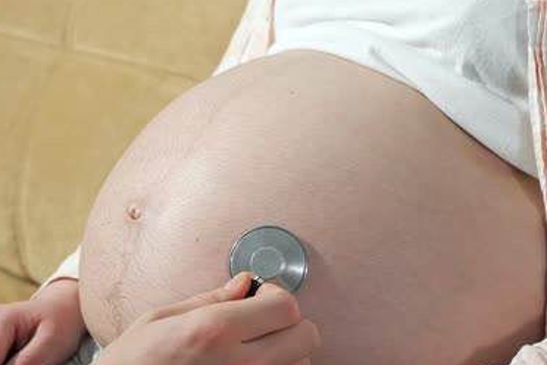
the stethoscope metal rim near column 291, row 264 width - 4.5 cm
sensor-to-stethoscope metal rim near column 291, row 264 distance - 84.6 cm
